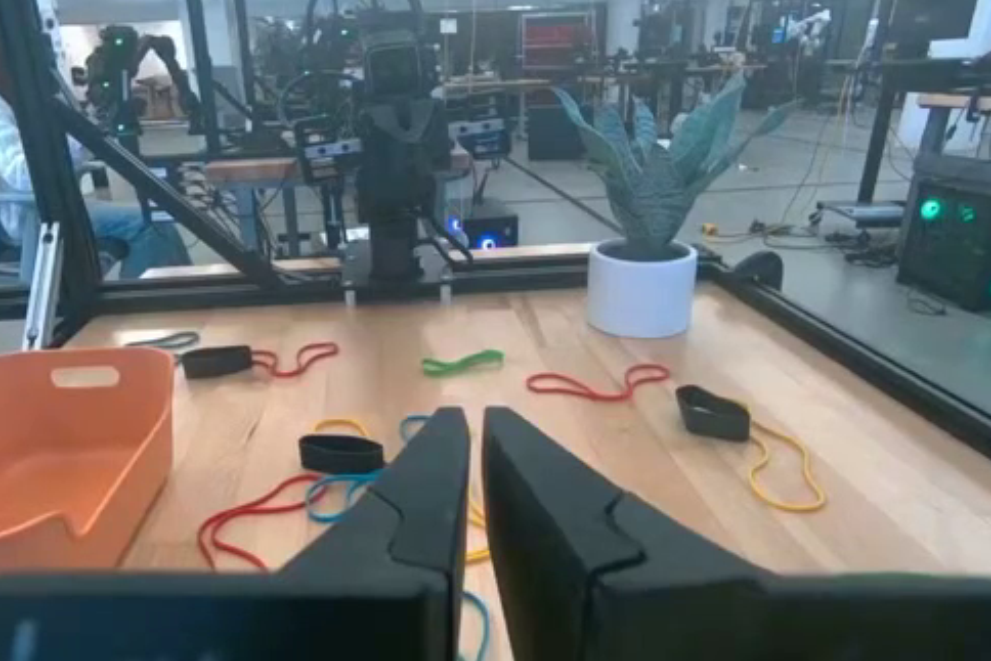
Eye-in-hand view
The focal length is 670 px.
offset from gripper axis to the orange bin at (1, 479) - 27.9 cm left, 18.2 cm down
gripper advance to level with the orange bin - 28.1 cm
